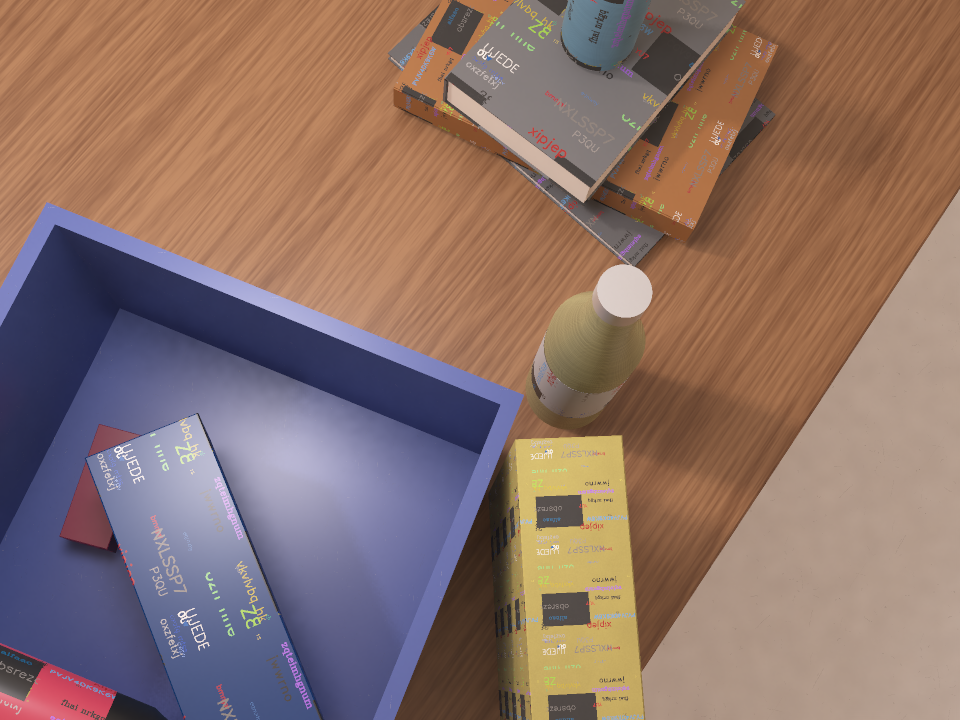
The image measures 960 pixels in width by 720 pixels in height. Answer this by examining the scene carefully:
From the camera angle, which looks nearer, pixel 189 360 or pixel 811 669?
pixel 189 360

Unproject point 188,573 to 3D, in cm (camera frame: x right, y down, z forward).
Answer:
(-17.4, 12.8, 71.4)

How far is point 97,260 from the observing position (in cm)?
74.0

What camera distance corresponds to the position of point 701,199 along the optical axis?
86.8cm

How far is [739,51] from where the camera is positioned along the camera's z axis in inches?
35.43

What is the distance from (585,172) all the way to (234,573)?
1.172 feet

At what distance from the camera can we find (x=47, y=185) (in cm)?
87.8

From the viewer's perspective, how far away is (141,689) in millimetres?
792

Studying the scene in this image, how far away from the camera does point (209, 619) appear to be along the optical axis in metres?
0.71

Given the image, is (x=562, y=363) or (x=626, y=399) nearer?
(x=562, y=363)

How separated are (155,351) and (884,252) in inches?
21.51

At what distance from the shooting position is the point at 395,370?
706 millimetres

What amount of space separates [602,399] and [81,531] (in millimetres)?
354

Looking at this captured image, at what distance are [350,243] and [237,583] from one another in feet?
0.92

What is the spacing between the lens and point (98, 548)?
2.666 feet

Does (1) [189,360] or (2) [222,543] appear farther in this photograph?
(1) [189,360]

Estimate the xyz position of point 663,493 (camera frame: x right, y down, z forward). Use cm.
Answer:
(13.1, 9.5, 85.0)
